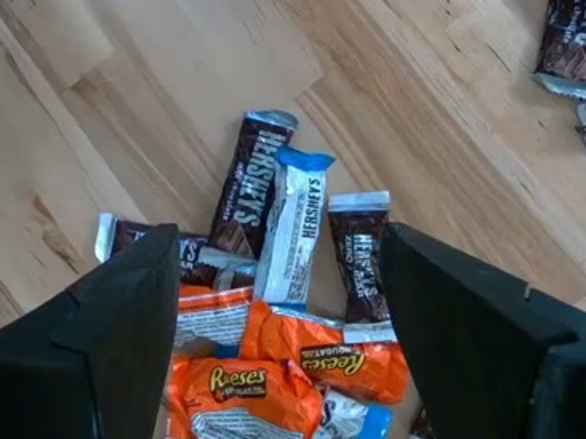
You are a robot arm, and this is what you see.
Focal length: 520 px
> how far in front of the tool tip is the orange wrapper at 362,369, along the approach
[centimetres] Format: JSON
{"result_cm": 10.9}
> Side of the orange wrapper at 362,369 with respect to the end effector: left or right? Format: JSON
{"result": "right"}
